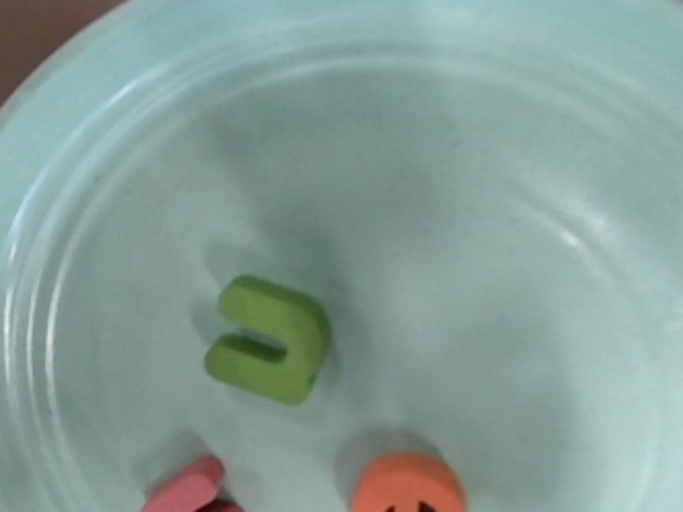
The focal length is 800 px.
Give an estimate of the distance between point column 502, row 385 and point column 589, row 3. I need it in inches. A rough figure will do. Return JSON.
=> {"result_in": 3}
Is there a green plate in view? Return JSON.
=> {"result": true}
